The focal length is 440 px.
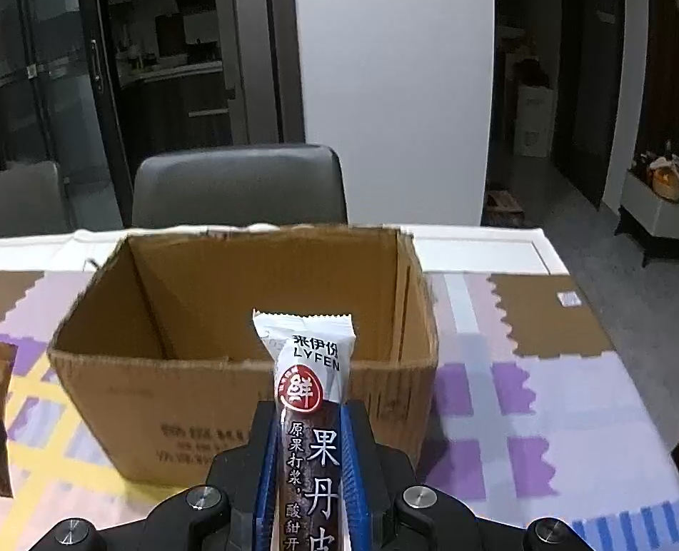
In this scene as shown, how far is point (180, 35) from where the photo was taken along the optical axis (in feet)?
10.371

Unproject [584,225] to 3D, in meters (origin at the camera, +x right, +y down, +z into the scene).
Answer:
(1.425, -0.298, 2.271)

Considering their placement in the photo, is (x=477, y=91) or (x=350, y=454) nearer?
(x=350, y=454)

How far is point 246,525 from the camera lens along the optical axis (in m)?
0.066

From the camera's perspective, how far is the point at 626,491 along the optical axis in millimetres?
278

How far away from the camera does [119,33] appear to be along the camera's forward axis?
3.069m

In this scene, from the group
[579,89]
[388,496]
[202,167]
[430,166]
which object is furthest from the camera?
[579,89]

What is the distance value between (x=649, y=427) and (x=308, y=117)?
1.246 meters

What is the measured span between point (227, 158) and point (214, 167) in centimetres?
2.6

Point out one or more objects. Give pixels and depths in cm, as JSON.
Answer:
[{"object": "fruit-leather bar", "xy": [310, 467], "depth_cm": 9.9}]

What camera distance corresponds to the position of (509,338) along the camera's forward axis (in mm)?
448

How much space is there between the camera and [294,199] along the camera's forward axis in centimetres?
70.2

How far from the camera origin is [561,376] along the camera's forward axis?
39.5 cm

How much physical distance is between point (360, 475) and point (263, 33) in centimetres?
148.0

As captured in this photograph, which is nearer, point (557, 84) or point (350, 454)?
point (350, 454)

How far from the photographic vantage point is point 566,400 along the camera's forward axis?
370mm

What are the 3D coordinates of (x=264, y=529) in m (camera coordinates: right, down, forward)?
(-0.013, 0.045, 0.069)

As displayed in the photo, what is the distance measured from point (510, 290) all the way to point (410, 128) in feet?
3.045
